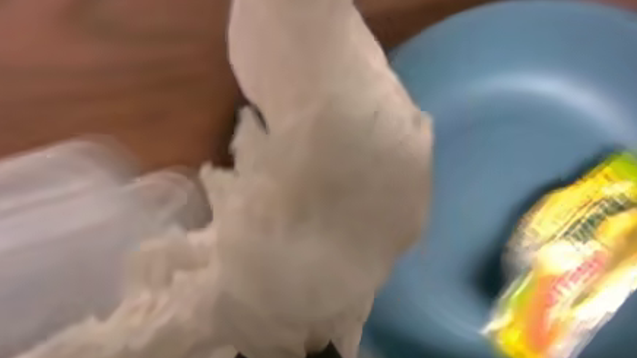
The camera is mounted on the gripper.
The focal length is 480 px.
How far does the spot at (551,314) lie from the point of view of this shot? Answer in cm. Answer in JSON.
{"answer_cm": 23.2}
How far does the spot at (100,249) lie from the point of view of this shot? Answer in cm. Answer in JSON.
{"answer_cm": 25.4}
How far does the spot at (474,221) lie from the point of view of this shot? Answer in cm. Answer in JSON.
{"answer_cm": 25.8}
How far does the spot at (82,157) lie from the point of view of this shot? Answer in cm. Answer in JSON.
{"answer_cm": 26.4}
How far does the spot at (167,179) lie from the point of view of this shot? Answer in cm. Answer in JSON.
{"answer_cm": 25.9}
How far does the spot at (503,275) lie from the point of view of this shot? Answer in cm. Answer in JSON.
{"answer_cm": 25.3}
